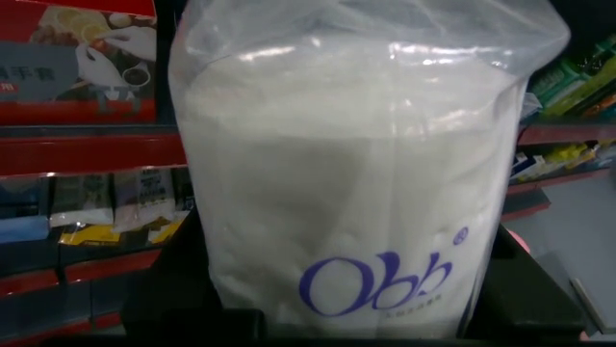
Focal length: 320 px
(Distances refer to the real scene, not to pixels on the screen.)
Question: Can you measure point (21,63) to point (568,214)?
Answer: 2.853 m

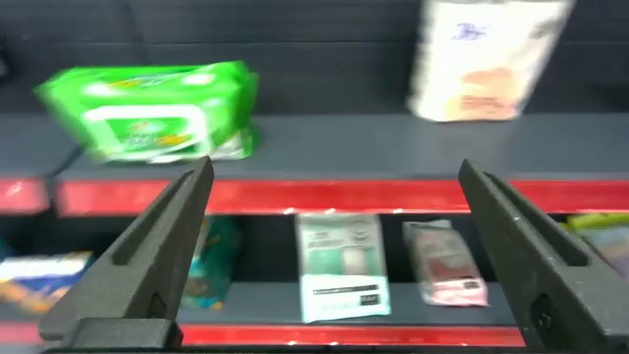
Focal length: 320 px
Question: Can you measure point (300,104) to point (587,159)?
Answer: 0.381 m

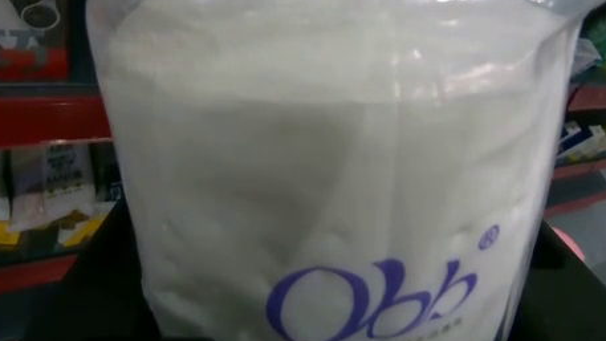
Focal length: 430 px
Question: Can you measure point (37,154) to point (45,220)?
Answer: 0.096 m

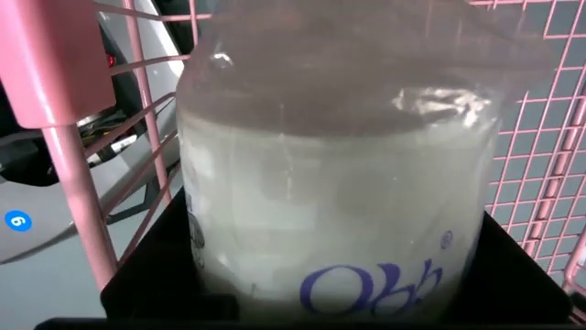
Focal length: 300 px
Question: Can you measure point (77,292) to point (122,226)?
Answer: 0.201 m

